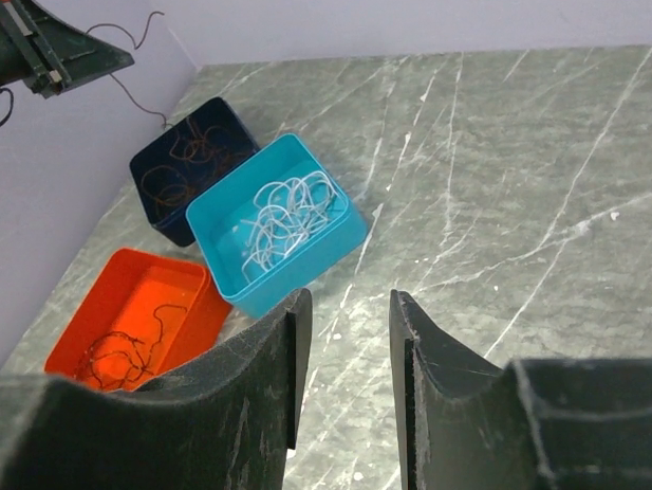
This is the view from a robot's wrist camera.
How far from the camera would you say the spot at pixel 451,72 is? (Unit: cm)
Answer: 63.7 centimeters
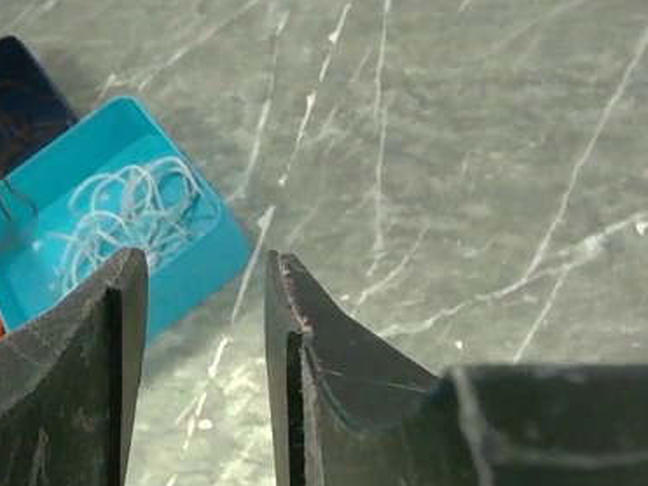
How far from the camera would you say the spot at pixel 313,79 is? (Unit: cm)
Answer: 65.7 centimeters
